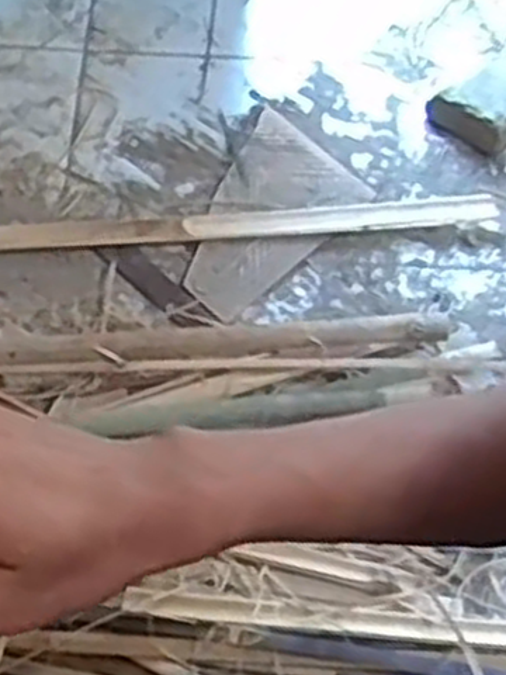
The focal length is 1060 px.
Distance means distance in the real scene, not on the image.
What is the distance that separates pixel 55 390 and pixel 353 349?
12.23 inches

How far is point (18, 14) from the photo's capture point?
1383 mm

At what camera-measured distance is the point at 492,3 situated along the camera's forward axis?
1410 mm

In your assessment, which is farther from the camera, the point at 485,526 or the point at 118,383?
the point at 118,383

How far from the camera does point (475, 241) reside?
1.25 m

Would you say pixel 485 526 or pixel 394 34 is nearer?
pixel 485 526

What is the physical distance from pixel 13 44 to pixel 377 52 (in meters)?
0.48

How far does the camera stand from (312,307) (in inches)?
47.05

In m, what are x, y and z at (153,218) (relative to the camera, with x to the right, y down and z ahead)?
(-0.115, -0.139, 1.225)

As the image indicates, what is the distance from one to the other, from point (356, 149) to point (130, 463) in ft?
3.15

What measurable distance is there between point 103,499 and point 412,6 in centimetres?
119.2

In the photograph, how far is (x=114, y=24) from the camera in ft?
4.62

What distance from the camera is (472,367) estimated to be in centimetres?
113.7

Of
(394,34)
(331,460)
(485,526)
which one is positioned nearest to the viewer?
(331,460)

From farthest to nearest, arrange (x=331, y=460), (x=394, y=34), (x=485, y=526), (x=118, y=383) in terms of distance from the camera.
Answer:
(x=394, y=34)
(x=118, y=383)
(x=485, y=526)
(x=331, y=460)

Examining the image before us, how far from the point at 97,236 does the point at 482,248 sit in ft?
1.49

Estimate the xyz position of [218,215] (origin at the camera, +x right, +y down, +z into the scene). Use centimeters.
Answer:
(-4.0, -14.3, 122.8)

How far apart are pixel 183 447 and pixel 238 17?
3.606 ft

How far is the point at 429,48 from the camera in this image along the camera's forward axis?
1396 mm

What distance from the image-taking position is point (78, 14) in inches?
55.32

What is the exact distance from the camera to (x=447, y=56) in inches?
54.77

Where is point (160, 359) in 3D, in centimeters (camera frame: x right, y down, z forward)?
(-9.5, 2.2, 109.7)
